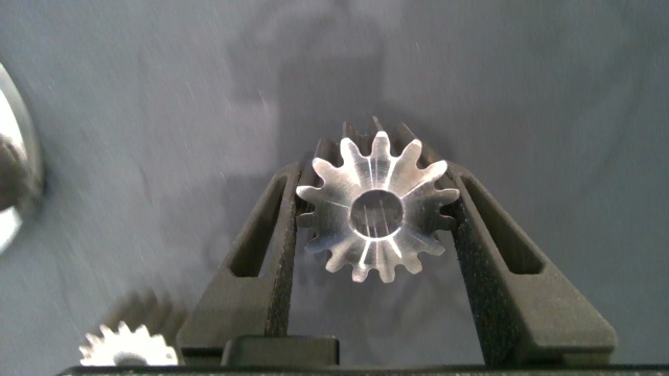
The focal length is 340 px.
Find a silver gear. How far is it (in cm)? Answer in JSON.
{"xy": [374, 234], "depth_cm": 10.4}
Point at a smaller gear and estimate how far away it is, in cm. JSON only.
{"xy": [127, 348], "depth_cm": 15.7}
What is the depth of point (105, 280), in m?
0.168
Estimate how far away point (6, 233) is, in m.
0.147
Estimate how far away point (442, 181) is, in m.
0.103
